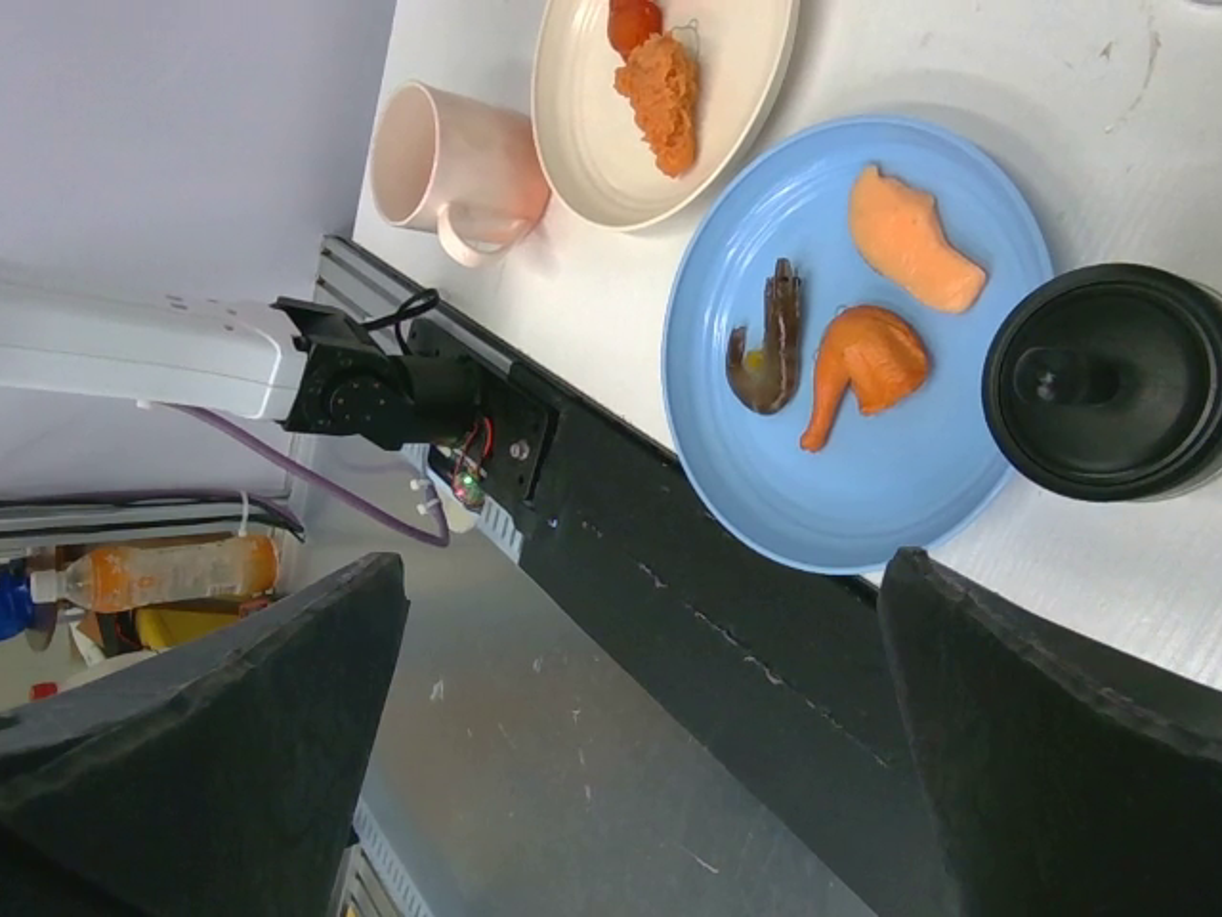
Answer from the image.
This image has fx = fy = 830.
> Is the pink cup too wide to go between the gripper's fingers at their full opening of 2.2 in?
Yes
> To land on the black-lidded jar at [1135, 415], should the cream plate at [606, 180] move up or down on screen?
Down
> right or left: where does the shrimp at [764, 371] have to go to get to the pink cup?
Left
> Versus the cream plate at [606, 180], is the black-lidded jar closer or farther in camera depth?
Closer
